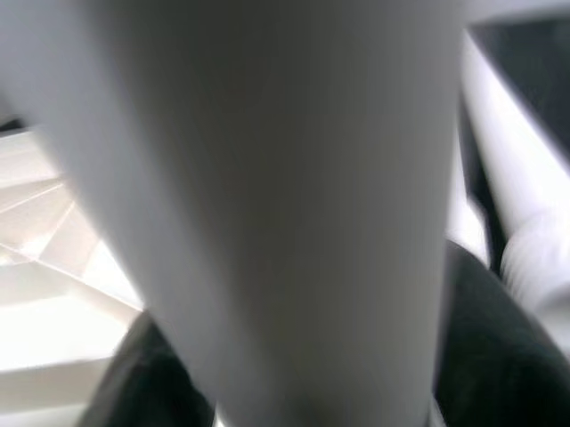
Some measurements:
1. If I'm looking through this camera, how far away is the point at (222,19)? Give it in inches. Digits only.
1.9
2. Distance from camera to the point at (474,259) minus distance to the point at (231,21): what is it? Give it in inches. Digits only.
1.1
3. distance camera the point at (278,376)
Give it in inches. Digits only.
2.8
4. distance camera the point at (228,222)
Give it in inches. Digits only.
2.3
5. What's the z-distance of the point at (290,236) from the camera? Give it in inches. Digits only.
2.3
6. What's the z-distance of the point at (116,209) from the camera? Give it in inches. Digits only.
3.0
7. How far is the point at (231,21) to the point at (290,236)? Give it in inches. Digits only.
1.3
